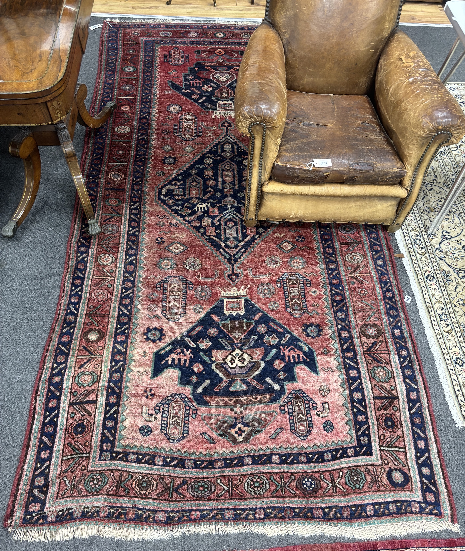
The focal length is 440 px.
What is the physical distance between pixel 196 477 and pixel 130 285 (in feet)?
3.23

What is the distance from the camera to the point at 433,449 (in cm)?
183

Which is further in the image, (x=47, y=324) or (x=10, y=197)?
(x=10, y=197)

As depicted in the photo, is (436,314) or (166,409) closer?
(166,409)

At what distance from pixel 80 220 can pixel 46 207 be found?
238 millimetres

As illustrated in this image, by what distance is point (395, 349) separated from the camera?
6.88ft

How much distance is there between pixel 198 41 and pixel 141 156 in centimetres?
142

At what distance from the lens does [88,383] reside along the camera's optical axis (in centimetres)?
195

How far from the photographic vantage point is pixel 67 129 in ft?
7.02

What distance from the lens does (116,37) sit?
141 inches

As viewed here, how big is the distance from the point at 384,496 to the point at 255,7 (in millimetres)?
3971

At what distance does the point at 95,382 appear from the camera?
1952mm

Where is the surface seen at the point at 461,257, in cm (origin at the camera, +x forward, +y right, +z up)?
(246, 128, 10)

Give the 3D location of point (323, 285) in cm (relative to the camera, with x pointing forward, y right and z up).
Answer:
(230, 48, -5)

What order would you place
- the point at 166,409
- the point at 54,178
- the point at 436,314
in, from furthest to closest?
the point at 54,178 > the point at 436,314 > the point at 166,409

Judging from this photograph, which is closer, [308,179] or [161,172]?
[308,179]

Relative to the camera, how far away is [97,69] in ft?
11.0

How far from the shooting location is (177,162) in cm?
279

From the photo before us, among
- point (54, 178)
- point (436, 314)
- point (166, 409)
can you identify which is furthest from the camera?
point (54, 178)

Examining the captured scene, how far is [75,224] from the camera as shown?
2.47 m

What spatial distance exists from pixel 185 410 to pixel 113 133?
1928mm

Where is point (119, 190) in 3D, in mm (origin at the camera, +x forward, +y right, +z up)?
(2631, -673, 510)

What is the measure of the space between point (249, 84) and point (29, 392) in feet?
5.62
